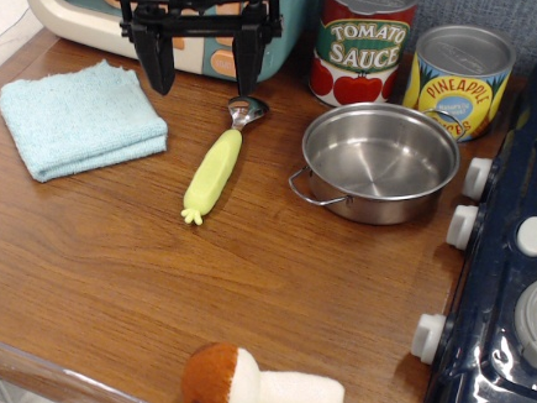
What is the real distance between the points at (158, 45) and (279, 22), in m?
0.077
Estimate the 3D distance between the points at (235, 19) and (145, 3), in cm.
5.5
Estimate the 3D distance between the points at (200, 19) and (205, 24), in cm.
0.7
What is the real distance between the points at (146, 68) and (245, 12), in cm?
7.4
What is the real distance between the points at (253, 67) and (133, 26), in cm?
7.8
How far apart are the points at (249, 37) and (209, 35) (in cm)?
3.0
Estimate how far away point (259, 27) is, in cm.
44.4
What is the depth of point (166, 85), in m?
0.496
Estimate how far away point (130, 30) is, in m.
0.475
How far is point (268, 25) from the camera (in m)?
0.448
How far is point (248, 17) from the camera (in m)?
0.447
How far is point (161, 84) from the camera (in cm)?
48.9
